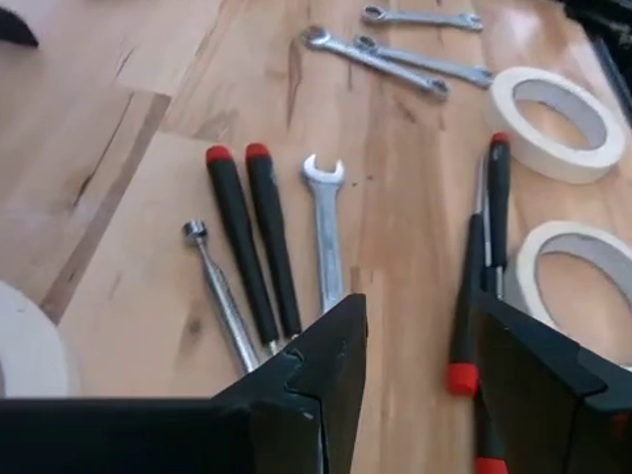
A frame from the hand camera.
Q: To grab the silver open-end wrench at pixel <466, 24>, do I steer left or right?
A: right
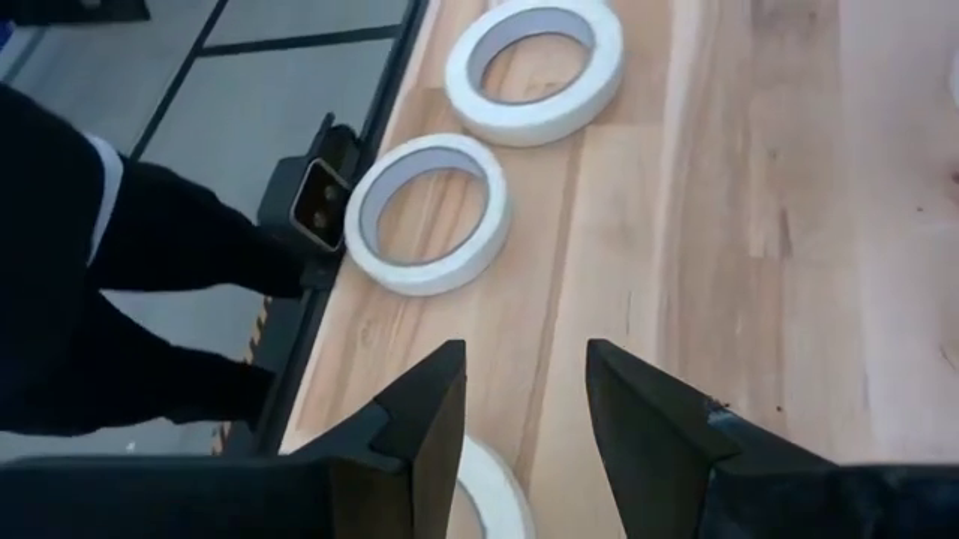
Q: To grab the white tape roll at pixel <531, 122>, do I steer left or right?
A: right
